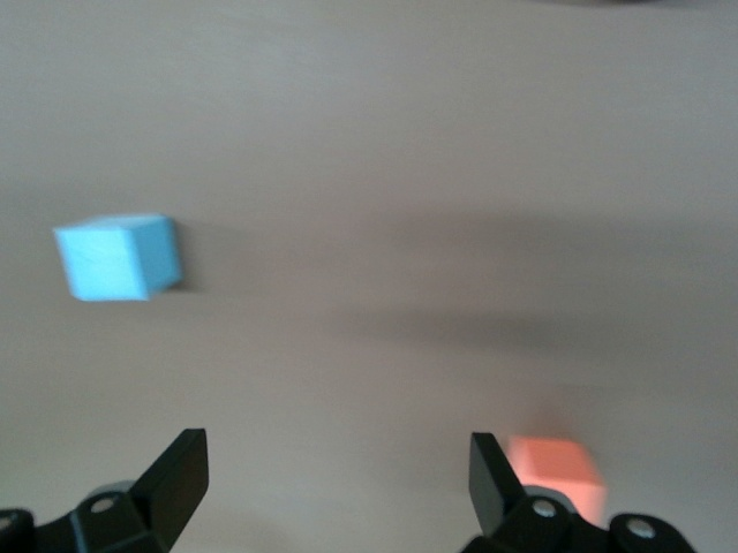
(1) One person says the blue block at x=119, y=258 is left of the orange block at x=559, y=466 in the camera view; another says right. Which word did the correct person use: right or left?
[a] right
[b] left
Solution: b
(2) After turning the printed photo 360 degrees, which side of the blue block at x=119, y=258 is the orange block at x=559, y=466 on, left or right?
[a] right
[b] left
Solution: a
